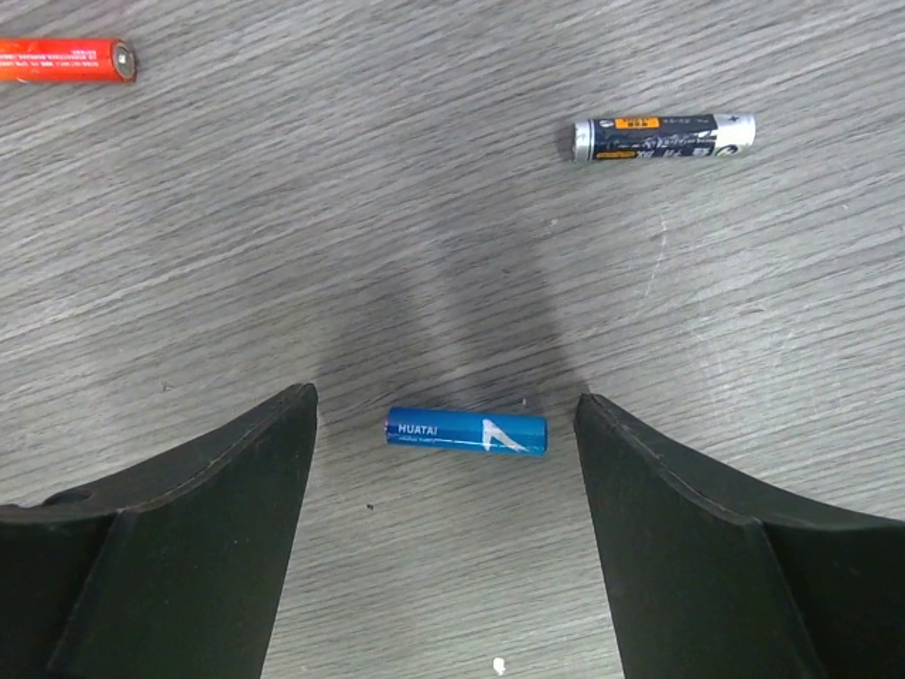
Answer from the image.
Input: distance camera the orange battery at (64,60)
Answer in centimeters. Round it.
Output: 14 cm
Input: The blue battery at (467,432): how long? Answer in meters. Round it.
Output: 0.04 m
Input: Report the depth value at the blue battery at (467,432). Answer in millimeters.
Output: 145 mm
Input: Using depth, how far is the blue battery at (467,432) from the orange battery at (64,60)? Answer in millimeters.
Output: 137 mm
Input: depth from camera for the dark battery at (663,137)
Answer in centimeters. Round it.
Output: 13 cm
